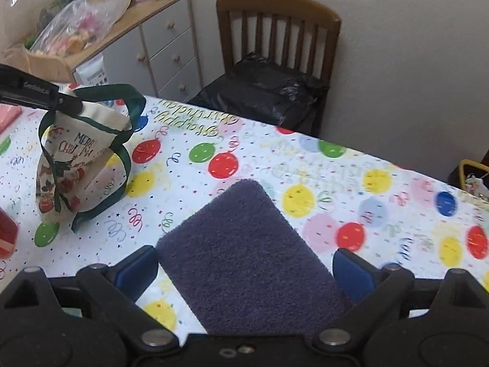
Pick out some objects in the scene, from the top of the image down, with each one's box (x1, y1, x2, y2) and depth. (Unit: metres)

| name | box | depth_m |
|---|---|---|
| black plastic bag | [189, 54, 329, 131] | 0.905 |
| dark purple cloth | [156, 180, 350, 336] | 0.135 |

